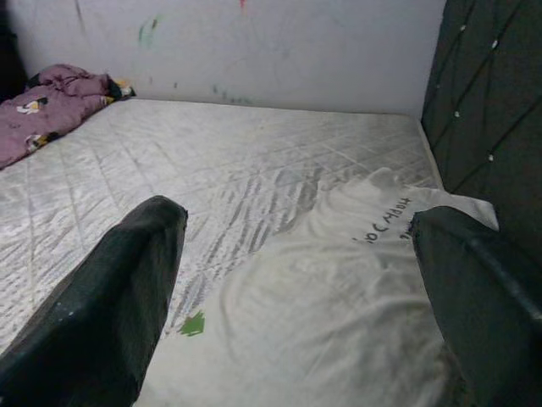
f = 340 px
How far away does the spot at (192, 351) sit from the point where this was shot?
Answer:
It's about 0.409 m away.
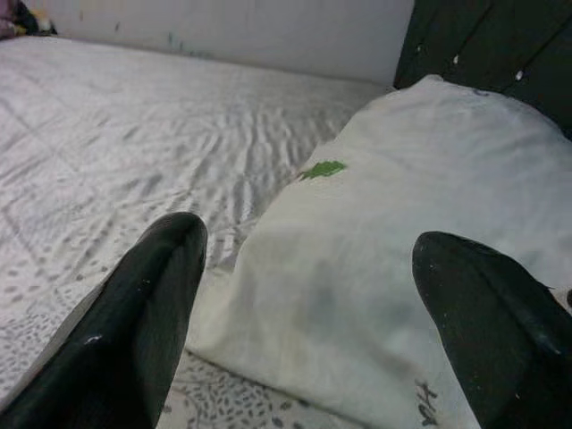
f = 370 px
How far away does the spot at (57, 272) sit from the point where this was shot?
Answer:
It's about 0.335 m away.
